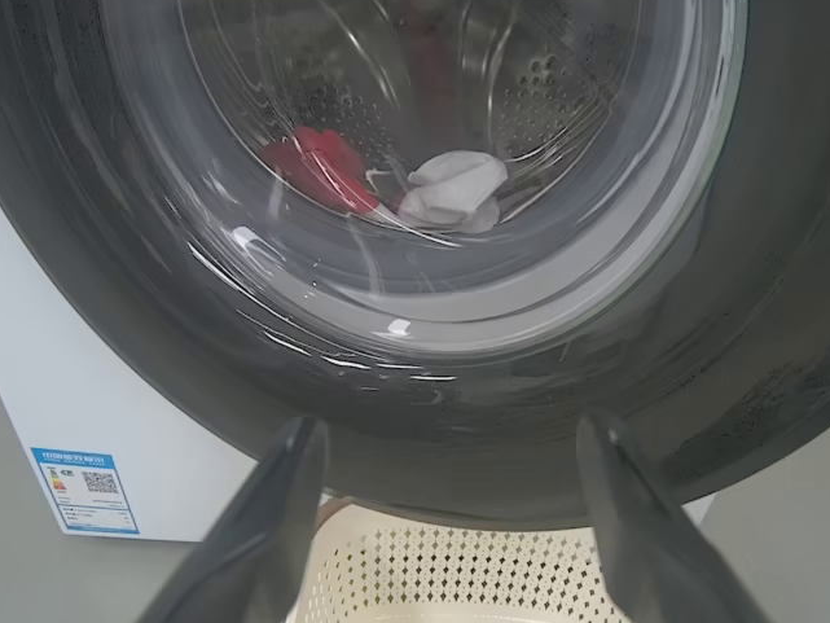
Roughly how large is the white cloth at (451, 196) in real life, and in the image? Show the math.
Real span ≈ 6.3 cm
Endpoints: (448, 229), (456, 150)
Span in pixels = √((456 - 448)² + (229 - 150)²) = 79 px
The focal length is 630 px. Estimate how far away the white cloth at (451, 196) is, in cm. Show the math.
Depth = focal length · real span / span in pixels = 630 · 6.3 / 79 = 50.2 cm
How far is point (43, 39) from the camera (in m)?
0.322
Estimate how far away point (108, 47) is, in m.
0.347
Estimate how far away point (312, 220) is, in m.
0.458
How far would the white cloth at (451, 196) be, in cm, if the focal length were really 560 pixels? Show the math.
Depth = focal length · real span / span in pixels = 560 · 6.3 / 79 = 44.7 cm
